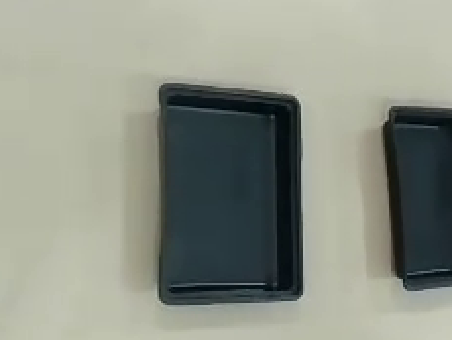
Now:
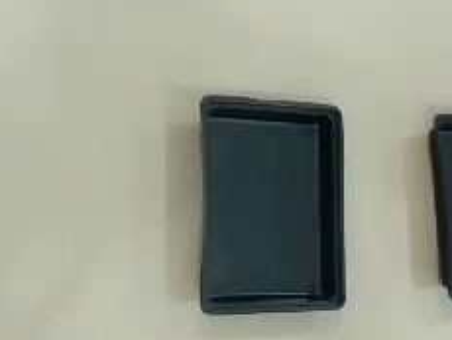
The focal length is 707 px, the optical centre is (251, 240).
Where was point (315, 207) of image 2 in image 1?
[272, 197]
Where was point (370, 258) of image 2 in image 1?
[325, 249]
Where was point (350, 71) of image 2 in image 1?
[307, 62]
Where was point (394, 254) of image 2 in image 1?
[348, 245]
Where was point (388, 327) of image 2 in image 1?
[343, 318]
